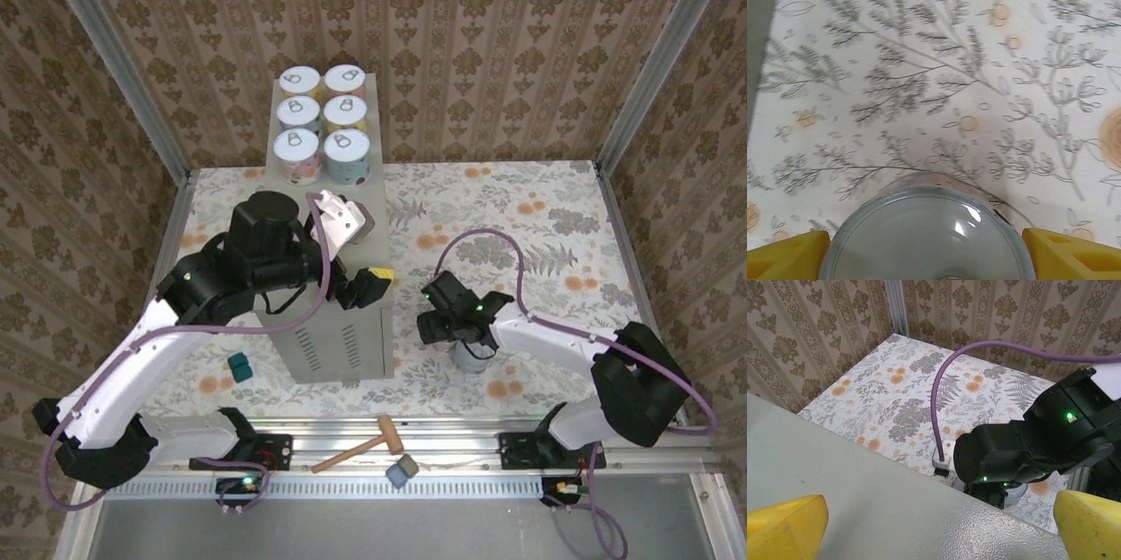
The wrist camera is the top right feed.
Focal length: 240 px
(1) whats the distance gripper tips -> the lone can seen at <928, 249>
Measure in cm.
Solution: Approx. 1.6 cm.
